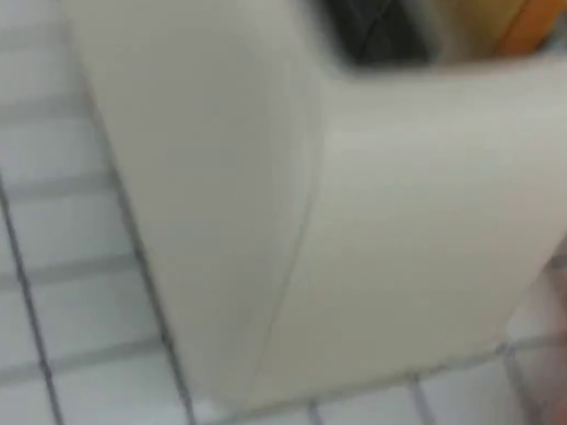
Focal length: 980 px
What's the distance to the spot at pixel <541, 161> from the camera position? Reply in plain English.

That's 275 mm.

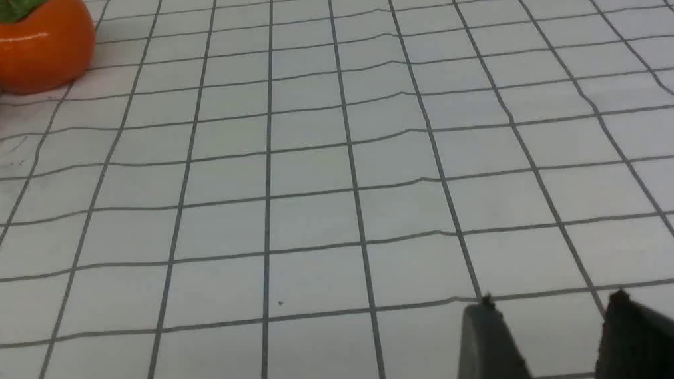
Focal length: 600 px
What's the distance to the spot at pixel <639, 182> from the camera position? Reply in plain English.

That's 319 mm.

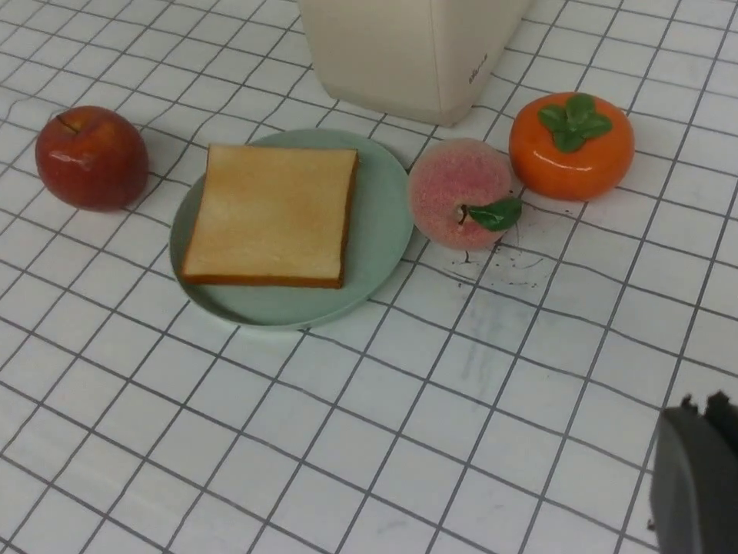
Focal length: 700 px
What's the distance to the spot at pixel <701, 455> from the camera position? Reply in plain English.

That's 91 mm.

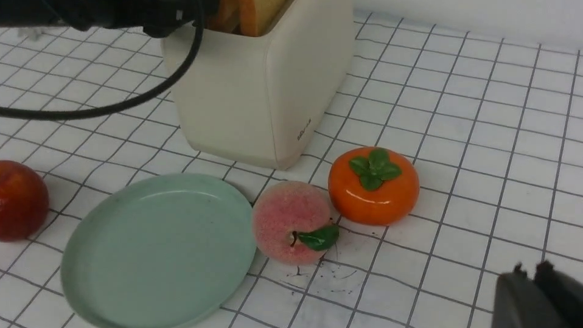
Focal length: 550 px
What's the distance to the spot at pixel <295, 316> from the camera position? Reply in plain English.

That's 490 mm.

